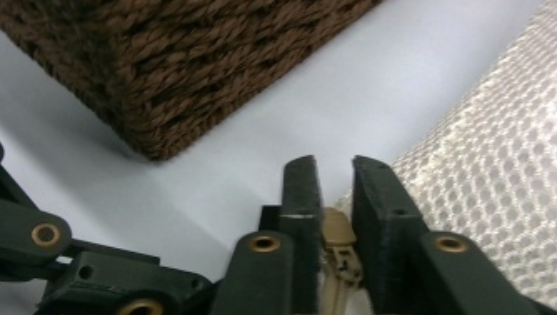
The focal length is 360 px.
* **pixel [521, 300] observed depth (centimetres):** 5.1
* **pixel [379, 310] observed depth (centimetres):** 7.2
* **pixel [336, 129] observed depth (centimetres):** 14.8
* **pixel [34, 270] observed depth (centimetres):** 7.8
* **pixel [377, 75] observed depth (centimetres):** 16.4
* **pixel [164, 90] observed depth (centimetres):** 11.5
